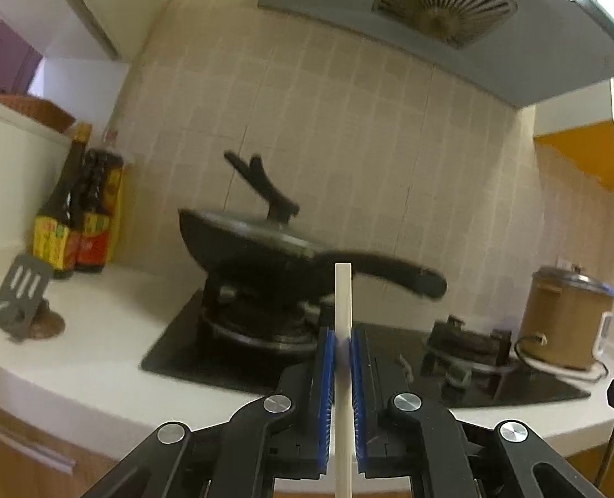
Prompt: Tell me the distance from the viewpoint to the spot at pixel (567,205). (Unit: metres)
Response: 0.979m

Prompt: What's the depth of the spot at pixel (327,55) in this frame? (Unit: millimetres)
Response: 816mm

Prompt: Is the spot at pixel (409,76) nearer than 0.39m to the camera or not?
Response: no

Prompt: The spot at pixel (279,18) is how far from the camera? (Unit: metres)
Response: 0.786m

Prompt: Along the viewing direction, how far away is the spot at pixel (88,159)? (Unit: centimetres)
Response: 56.7cm

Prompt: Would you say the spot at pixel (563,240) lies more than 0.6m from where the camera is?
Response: yes

